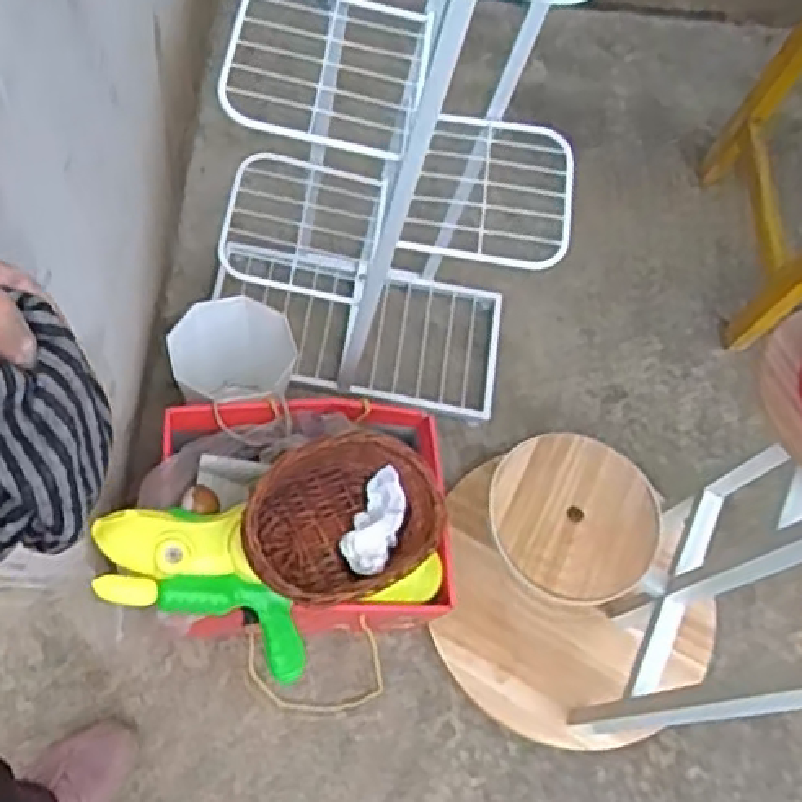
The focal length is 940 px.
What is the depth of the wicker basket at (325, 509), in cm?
110.2
